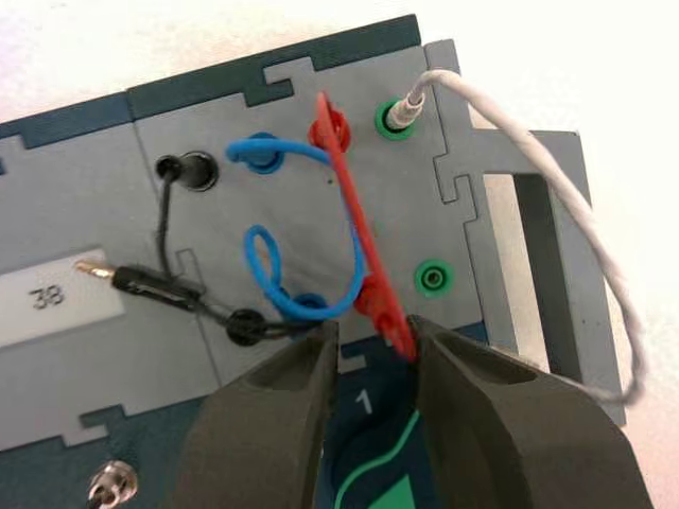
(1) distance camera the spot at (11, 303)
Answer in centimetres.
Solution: 15.7 centimetres, roughly.
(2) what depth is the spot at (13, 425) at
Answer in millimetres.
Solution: That's 164 millimetres.
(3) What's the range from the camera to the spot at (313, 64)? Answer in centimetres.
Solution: The spot at (313, 64) sits about 15.0 centimetres away.
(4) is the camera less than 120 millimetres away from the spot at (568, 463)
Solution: Yes
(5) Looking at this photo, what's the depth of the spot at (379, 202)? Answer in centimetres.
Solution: Roughly 15.8 centimetres.
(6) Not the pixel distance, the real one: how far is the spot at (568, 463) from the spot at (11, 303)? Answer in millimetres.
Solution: Just about 175 millimetres.
